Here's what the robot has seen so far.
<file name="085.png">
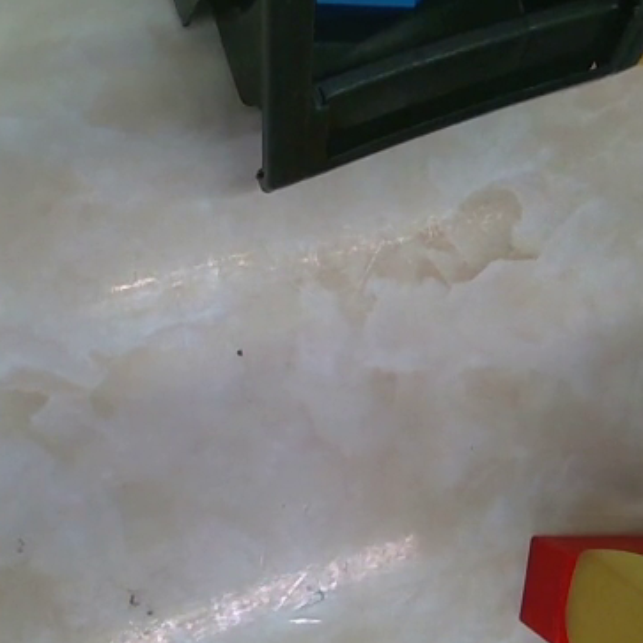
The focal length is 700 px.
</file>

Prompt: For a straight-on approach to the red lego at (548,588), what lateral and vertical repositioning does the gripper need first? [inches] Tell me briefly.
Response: The offset is 3.6 in right and 4.4 in down.

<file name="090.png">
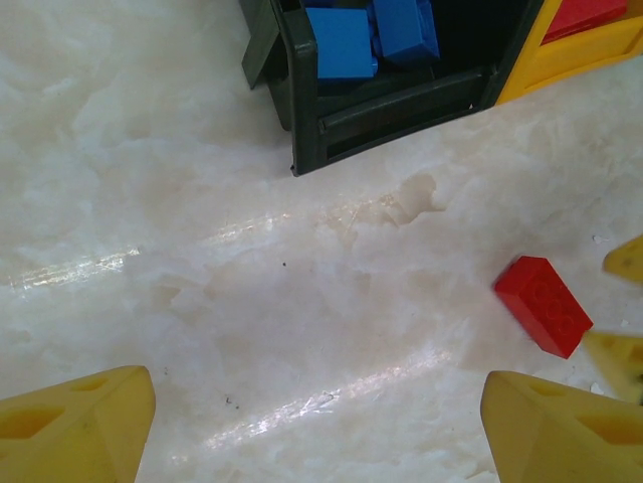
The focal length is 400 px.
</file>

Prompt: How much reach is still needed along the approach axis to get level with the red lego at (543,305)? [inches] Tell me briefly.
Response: Something like 5.4 in.

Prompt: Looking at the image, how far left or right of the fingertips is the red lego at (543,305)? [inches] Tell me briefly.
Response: Looks like 5.6 in right.

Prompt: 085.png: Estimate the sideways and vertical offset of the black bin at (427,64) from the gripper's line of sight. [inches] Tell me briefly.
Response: I'd say 1.4 in right and 2.2 in up.

